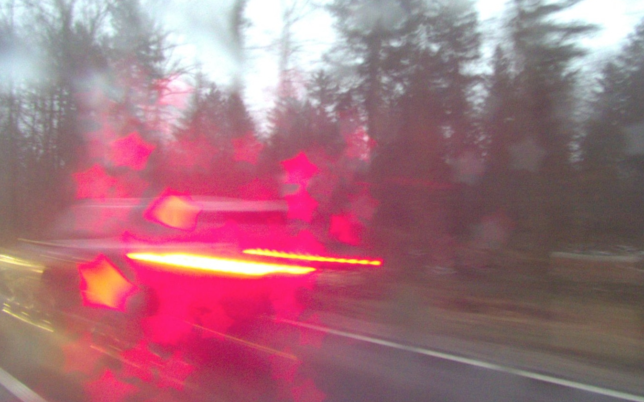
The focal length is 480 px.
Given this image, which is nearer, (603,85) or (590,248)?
(590,248)

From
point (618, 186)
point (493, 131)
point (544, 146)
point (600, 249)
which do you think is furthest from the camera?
point (493, 131)

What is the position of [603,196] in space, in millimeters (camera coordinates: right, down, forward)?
(7774, -116, 13077)

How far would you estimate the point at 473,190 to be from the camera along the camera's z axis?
16.0 meters

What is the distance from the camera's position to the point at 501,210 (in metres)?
16.3

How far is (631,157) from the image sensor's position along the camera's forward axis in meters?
10.6

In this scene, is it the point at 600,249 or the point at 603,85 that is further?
the point at 603,85

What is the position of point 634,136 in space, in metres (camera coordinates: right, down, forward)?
(7.16, -1.45, 10.86)

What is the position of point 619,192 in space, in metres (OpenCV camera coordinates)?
(7.72, -0.21, 12.29)

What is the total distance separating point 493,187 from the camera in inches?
641

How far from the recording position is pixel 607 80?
12.6 m

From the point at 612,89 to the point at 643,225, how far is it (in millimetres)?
4084

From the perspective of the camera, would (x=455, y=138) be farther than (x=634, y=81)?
Yes

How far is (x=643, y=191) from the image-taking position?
1084 cm

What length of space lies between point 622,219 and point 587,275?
7198 millimetres

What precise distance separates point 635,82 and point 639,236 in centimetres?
461

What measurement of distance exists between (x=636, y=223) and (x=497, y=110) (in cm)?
694

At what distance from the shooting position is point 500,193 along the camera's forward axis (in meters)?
16.3

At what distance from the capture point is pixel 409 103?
1971 centimetres

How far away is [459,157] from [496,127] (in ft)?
5.20

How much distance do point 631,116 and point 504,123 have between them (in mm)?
4412

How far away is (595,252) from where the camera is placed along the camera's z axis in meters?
4.85

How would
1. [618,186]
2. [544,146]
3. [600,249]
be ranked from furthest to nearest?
1. [544,146]
2. [618,186]
3. [600,249]
